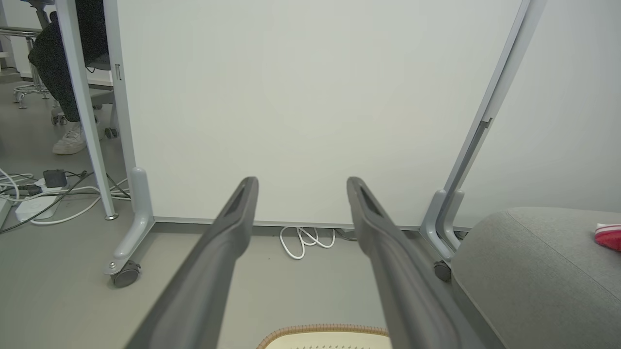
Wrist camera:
the spot at (193, 74) depth estimate (m): 0.566
deeper of the spot at (302, 210) and the spot at (364, 123): spot at (302, 210)
line length the spot at (364, 123) to the spot at (151, 74) (m): 0.551
the spot at (566, 55) camera distance (m): 0.656
